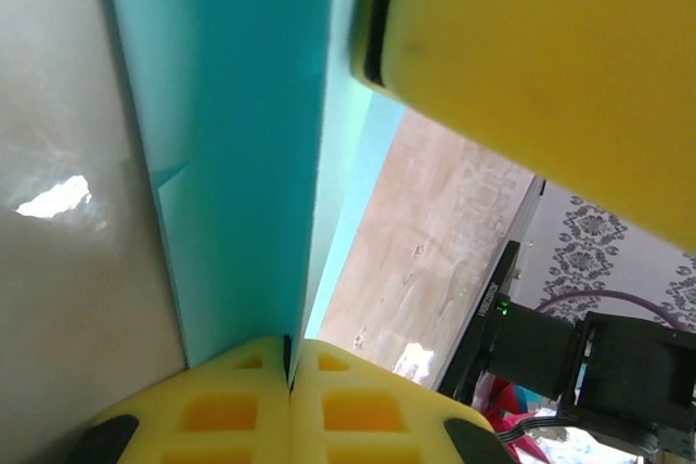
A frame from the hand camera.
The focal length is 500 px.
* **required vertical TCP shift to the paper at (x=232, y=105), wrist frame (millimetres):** 54 up
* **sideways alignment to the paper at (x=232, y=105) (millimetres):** 7 left
